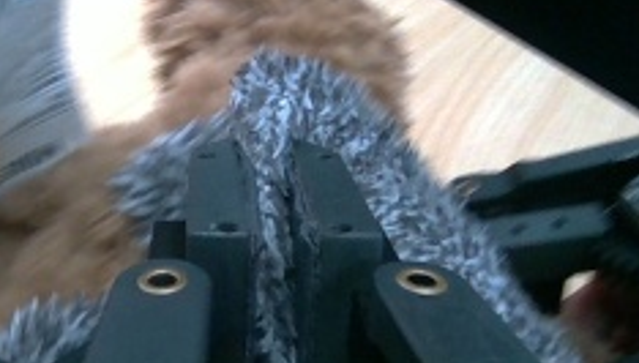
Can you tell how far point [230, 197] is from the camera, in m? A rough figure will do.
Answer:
Roughly 0.09 m from the viewpoint.
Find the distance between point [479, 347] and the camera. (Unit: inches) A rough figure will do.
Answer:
3 in from the camera.
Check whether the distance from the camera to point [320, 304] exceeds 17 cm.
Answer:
no
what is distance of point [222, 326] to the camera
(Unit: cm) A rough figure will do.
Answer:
8 cm, roughly.
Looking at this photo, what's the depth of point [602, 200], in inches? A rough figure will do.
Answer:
Maybe 7 in.
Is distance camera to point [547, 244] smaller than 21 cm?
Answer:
yes
